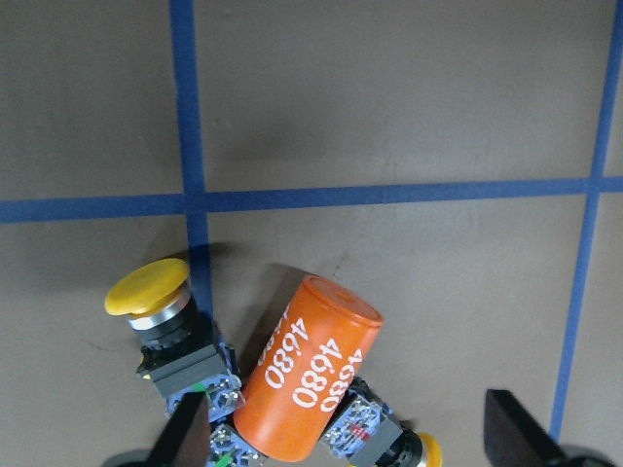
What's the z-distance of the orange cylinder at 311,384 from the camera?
20.6 centimetres.
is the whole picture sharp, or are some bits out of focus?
mostly sharp, blurry at the bottom edge
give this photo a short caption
orange 4680 cylinder and yellow-capped push-buttons
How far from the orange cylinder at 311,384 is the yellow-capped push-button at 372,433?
6.0 centimetres.
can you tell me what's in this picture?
an orange cylinder printed with 4680 lies between push-buttons with yellow caps on a grey surface marked with blue lines.
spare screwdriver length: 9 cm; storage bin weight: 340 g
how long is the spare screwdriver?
9 cm
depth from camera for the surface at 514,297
28.5 centimetres.
